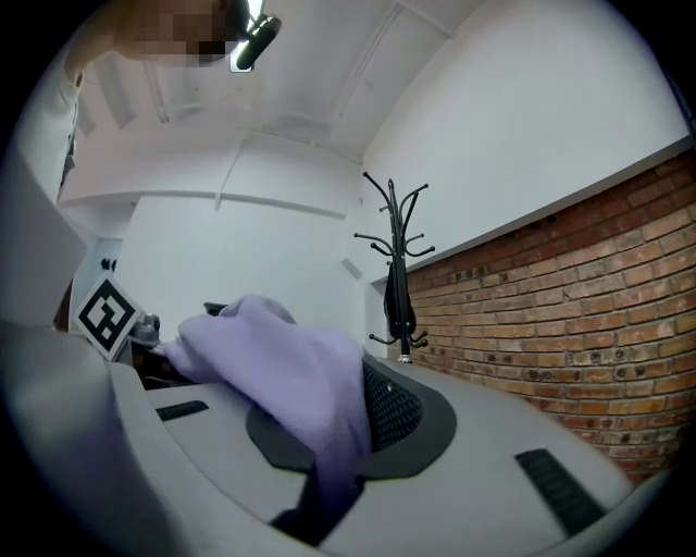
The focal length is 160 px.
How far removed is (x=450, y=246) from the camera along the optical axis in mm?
691

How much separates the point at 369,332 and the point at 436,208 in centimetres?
102.0

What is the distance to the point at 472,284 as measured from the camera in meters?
0.701

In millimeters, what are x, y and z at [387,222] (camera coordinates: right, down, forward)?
(268, -416, 1216)

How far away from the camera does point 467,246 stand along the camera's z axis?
2.171 feet

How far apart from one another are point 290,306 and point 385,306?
0.909 meters

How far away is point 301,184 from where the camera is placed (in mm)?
1482

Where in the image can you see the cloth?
(284, 381)

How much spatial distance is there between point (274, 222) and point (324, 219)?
0.472 m

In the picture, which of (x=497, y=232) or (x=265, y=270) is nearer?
(x=497, y=232)

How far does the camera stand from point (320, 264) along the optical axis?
142.9cm

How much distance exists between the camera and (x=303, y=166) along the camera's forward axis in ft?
5.030

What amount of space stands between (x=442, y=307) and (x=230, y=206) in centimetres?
185.4

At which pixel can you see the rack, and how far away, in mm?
[395,261], 610 mm

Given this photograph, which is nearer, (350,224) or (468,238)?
(468,238)

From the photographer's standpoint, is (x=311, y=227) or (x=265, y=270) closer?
(x=265, y=270)

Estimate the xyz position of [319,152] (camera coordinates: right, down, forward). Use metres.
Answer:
(-0.398, -1.459, 1.650)

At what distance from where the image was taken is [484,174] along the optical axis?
51.4cm

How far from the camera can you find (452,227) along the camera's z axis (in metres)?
0.682
